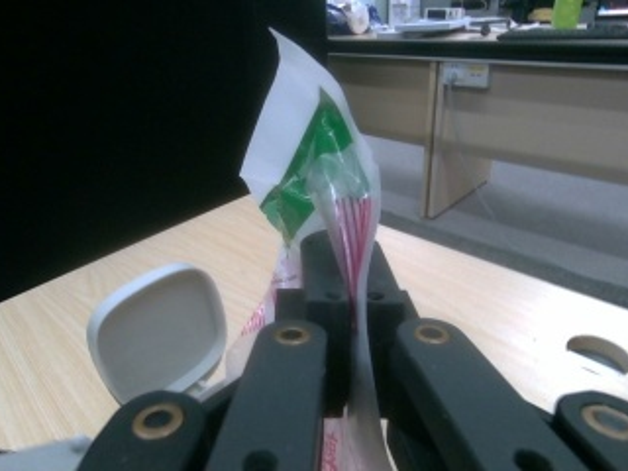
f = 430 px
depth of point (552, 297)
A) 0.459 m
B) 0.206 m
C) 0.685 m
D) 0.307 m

A)

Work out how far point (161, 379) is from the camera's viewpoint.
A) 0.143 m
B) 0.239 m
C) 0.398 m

B)

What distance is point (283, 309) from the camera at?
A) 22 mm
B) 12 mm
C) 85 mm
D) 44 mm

C)

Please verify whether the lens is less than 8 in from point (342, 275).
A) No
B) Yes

B)

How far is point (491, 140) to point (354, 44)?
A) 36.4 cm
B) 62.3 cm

B)

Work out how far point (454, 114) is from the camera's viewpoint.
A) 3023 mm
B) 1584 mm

B)

